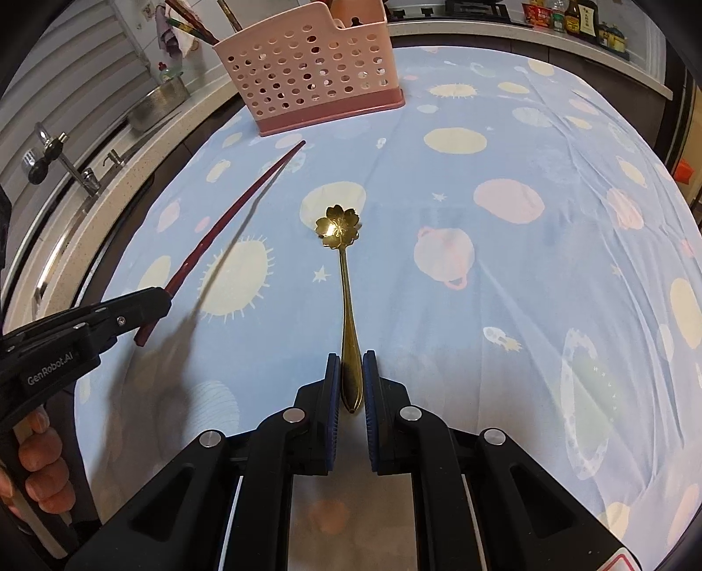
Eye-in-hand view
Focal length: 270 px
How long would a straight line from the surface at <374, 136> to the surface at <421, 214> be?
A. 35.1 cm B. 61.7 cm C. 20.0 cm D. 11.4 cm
D

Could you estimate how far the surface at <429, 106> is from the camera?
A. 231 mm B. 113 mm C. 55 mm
A

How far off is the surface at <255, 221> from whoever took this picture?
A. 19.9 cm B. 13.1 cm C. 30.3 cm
A

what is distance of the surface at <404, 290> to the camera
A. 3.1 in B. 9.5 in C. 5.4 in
C

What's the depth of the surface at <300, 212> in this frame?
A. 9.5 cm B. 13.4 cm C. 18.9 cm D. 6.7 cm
C

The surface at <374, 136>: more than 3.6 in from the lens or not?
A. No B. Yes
B

